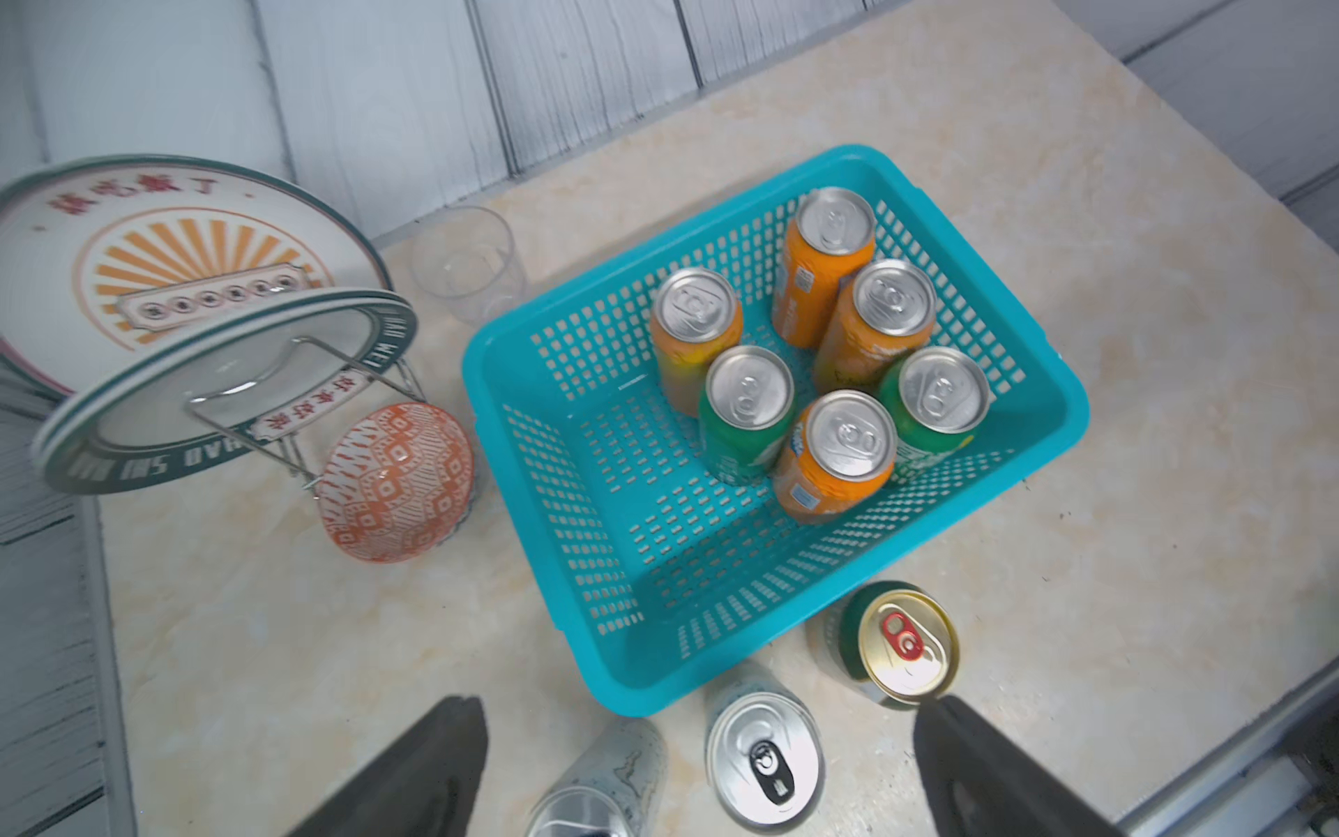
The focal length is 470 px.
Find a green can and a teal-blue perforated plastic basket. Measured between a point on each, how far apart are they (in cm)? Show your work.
Green can: pixel (746, 405), depth ~ 29.2 cm
Teal-blue perforated plastic basket: pixel (676, 568), depth ~ 37.4 cm
Difference in the image plane ~ 12.4 cm
Depth difference = 37.4 - 29.2 = 8.2 cm
Distance = sqrt(difference in the image plane**2 + depth difference**2) = sqrt(12.4**2 + 8.2**2) = 14.9 cm
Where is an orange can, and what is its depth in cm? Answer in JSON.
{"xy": [830, 236], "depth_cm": 32.3}
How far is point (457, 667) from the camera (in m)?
0.359
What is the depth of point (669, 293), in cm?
31.9
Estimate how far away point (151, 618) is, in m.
0.379
